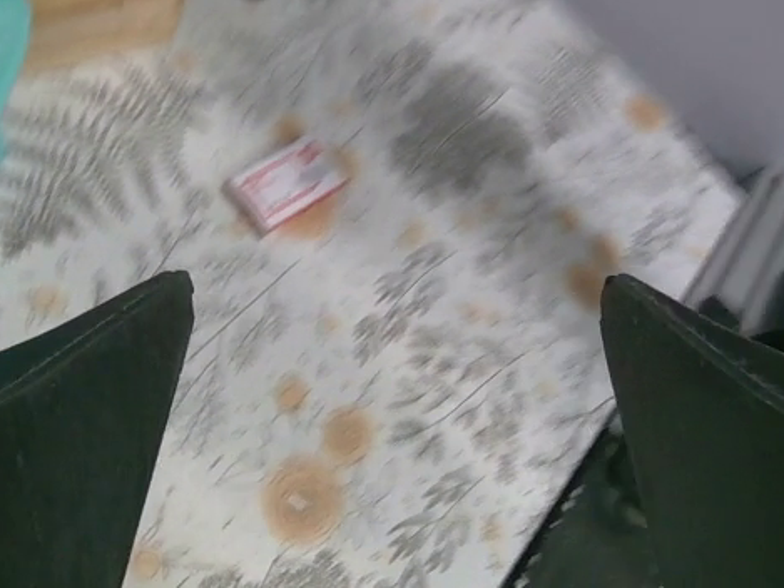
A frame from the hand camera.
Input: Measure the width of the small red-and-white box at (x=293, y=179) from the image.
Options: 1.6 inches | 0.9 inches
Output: 1.6 inches
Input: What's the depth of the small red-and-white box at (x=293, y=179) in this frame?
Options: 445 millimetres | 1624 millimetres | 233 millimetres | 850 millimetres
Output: 445 millimetres
